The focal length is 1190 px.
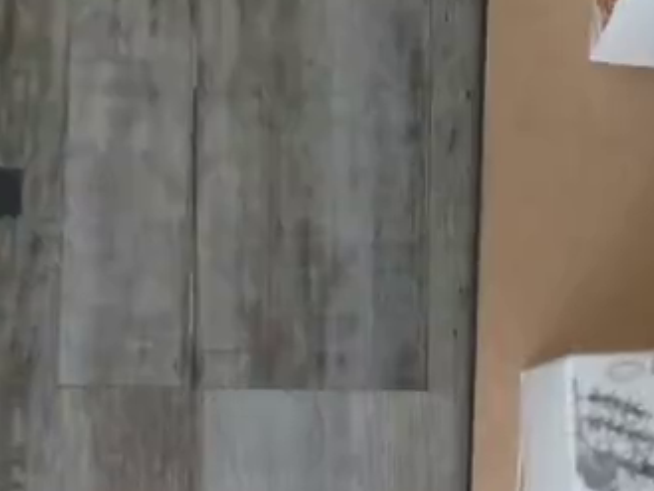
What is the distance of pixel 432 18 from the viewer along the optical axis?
450mm

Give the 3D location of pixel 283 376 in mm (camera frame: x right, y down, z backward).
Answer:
(-16, 48, -438)

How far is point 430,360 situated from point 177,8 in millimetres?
161

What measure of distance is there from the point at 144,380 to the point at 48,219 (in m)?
0.07

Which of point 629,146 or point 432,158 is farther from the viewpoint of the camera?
point 432,158

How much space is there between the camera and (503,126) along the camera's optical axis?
0.37 metres

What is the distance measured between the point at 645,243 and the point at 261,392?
15.5 cm

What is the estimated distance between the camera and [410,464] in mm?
430

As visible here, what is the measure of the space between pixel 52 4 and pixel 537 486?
30.0 centimetres

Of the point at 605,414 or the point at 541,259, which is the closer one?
the point at 605,414

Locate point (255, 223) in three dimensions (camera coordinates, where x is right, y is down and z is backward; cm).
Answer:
(-2.6, -0.8, -44.7)

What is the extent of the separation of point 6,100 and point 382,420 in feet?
0.60

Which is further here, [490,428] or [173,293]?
[173,293]

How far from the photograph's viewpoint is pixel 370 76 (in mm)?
449

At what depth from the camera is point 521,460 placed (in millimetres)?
325

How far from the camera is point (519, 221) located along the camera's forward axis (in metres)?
0.36

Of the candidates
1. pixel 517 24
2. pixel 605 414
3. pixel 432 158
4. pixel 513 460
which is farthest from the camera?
pixel 432 158

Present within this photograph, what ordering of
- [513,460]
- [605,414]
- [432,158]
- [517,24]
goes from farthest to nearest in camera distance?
[432,158]
[517,24]
[513,460]
[605,414]

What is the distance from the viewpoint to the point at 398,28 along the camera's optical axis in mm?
451

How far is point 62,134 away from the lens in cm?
45.8

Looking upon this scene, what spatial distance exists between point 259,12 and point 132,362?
13.8 cm

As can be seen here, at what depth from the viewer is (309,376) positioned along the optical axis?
0.44 meters

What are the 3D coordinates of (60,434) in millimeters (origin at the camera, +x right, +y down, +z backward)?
(-96, 69, -443)
